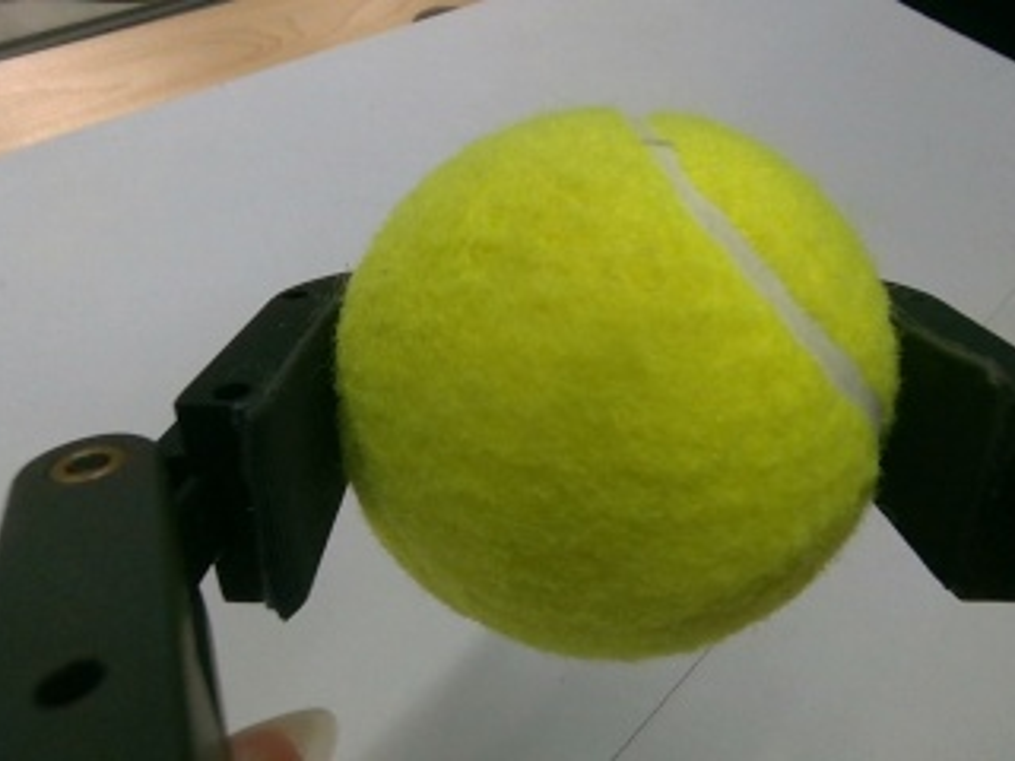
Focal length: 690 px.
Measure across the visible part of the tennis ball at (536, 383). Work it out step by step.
Real span ≈ 5.4 cm
Edges: (340, 383), (896, 383)
Apparent span = 896 − 340 = 556 px
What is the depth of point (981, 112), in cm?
38.3
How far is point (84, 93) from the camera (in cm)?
31.5
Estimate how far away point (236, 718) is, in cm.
15.9
